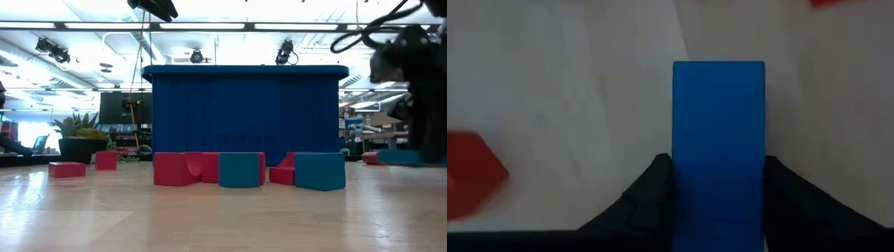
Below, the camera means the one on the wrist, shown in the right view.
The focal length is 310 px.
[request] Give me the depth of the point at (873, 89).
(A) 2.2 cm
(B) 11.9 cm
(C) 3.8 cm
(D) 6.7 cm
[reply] (B)
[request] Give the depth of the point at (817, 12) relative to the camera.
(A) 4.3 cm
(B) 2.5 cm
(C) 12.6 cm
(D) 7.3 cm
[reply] (C)
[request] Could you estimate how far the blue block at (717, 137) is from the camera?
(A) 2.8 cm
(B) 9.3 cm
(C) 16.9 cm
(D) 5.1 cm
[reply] (B)
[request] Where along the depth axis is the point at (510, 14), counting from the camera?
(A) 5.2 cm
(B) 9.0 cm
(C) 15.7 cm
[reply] (C)
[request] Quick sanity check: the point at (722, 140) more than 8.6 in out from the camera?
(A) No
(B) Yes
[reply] (A)
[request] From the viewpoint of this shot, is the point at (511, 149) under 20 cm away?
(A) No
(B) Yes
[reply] (B)
